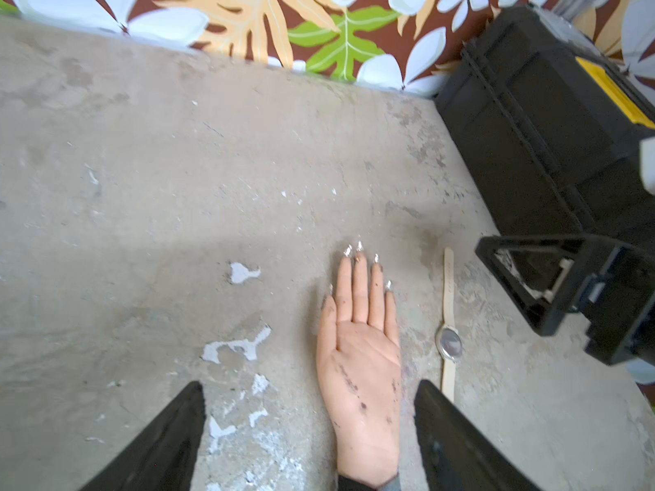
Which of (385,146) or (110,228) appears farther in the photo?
(385,146)

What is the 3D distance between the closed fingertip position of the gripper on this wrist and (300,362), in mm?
176

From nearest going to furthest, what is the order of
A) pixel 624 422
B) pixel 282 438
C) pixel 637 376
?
pixel 282 438 → pixel 624 422 → pixel 637 376

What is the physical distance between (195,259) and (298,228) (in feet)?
0.386

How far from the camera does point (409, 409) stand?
0.929ft

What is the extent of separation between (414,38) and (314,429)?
599 millimetres

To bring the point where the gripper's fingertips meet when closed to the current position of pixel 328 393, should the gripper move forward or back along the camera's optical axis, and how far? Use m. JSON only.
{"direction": "forward", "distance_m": 0.130}

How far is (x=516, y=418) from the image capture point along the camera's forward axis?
0.327 m

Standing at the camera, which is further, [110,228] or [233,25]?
[233,25]

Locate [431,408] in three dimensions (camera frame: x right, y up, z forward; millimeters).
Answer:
(31, -46, 86)

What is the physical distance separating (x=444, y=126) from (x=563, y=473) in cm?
51.9

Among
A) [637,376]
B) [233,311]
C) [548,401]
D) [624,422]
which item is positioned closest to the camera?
[233,311]

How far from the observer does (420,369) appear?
1.005 ft

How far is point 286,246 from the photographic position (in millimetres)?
309

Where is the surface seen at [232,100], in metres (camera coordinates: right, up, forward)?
(-0.135, 0.191, 0.377)

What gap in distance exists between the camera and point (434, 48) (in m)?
0.541

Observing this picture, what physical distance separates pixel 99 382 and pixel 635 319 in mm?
354

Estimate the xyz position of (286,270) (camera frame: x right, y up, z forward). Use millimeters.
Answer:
(-45, -25, 296)

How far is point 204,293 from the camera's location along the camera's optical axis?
254mm

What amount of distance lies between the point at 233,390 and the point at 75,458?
106 mm

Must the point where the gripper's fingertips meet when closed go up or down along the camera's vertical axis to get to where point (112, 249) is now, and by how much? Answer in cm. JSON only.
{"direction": "up", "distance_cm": 4.6}

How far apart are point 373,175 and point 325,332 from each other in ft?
0.812

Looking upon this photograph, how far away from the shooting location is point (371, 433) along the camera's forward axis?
0.217 meters

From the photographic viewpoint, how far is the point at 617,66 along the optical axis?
18.35 inches

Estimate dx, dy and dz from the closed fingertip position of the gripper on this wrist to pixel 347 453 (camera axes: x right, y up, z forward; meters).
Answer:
(0.020, -0.100, 0.118)

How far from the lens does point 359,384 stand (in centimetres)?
23.1
